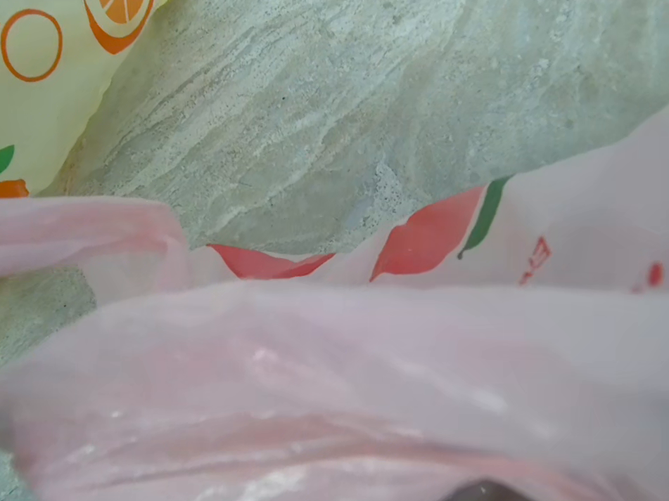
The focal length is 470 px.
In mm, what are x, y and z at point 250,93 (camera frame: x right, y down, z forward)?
(-52, -92, 318)

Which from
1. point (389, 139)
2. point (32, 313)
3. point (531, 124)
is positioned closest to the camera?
point (531, 124)

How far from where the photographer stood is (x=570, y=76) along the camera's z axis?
0.743ft

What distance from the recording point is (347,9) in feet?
1.023

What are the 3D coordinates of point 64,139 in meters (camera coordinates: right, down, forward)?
(-0.160, -0.061, 0.311)

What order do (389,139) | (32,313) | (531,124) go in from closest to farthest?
(531,124), (389,139), (32,313)

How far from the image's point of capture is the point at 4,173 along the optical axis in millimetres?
283

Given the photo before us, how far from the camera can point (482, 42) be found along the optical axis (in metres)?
0.257

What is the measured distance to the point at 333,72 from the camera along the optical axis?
0.295 m

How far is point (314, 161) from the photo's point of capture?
10.80 inches

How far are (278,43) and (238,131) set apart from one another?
0.065m

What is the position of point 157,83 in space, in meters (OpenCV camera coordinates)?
(-0.123, -0.110, 0.363)

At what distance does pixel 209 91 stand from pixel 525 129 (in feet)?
0.693

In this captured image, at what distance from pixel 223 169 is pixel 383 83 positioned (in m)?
0.108

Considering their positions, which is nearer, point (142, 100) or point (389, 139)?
point (389, 139)

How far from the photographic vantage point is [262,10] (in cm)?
34.6

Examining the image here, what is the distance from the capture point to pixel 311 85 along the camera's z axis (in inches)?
11.75

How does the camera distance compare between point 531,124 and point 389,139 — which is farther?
point 389,139

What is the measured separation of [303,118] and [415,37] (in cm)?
7.8

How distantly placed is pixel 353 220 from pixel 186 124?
0.492 feet

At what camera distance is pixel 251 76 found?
325 mm

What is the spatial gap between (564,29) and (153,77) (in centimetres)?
27.8

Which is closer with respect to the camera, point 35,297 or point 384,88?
point 384,88
